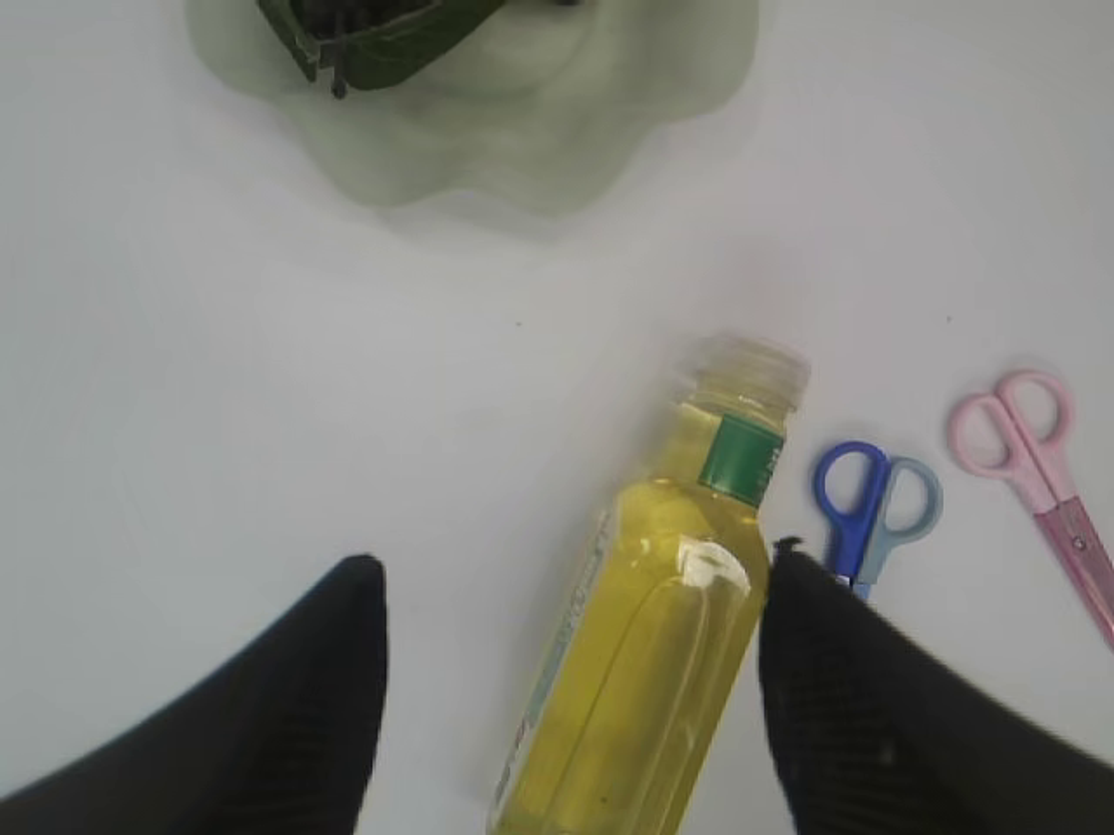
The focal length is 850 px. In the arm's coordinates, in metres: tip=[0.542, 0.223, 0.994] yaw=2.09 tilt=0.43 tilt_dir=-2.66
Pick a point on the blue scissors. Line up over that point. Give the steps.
Blue scissors: at (864, 540)
Where the gripper would land: (553, 499)
Offset right in the picture ≈ 0.125 m
Offset up in the picture ≈ -0.015 m
Picture right, in the arm's axes = (cos(yaw), sin(yaw)) = (cos(2.09), sin(2.09)) = (-0.496, 0.868)
Picture up, in the arm's axes = (-sin(yaw), cos(yaw)) = (-0.868, -0.496)
Move = offset right × picture right + offset up × picture up = 0.125 × (-0.496, 0.868) + (-0.015) × (-0.868, -0.496) = (-0.049, 0.116) m
New position = tip + move = (0.542, 0.223) + (-0.049, 0.116) = (0.493, 0.339) m
Distance to move = √((-0.049)² + 0.116²) = 0.126 m
Lined up to begin with (within 0.02 m)? 0.126 ≥ 0.02, so no
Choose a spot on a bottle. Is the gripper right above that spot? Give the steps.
Bottle: at (639, 670)
Where the gripper would land: (553, 499)
Offset right in the picture ≈ 0.029 m
Offset up in the picture ≈ -0.054 m
Picture right, in the arm's axes = (cos(yaw), sin(yaw)) = (cos(2.09), sin(2.09)) = (-0.496, 0.868)
Picture up, in the arm's axes = (-sin(yaw), cos(yaw)) = (-0.868, -0.496)
Move = offset right × picture right + offset up × picture up = 0.029 × (-0.496, 0.868) + (-0.054) × (-0.868, -0.496) = (0.032, 0.052) m
New position = tip + move = (0.542, 0.223) + (0.032, 0.052) = (0.574, 0.275) m
Distance to move = √(0.032² + 0.052²) = 0.061 m
Lined up (within 0.02 m)? 0.061 ≥ 0.02, so no
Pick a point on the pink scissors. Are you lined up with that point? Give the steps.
Pink scissors: at (1034, 465)
Where the gripper would land: (553, 499)
Offset right in the picture ≈ 0.195 m
Offset up in the picture ≈ 0.016 m
Picture right, in the arm's axes = (cos(yaw), sin(yaw)) = (cos(2.09), sin(2.09)) = (-0.496, 0.868)
Picture up, in the arm's axes = (-sin(yaw), cos(yaw)) = (-0.868, -0.496)
Move = offset right × picture right + offset up × picture up = 0.195 × (-0.496, 0.868) + 0.016 × (-0.868, -0.496) = (-0.111, 0.161) m
New position = tip + move = (0.542, 0.223) + (-0.111, 0.161) = (0.431, 0.384) m
Distance to move = √((-0.111)² + 0.161²) = 0.196 m
Lined up (within 0.02 m)? 0.196 ≥ 0.02, so no
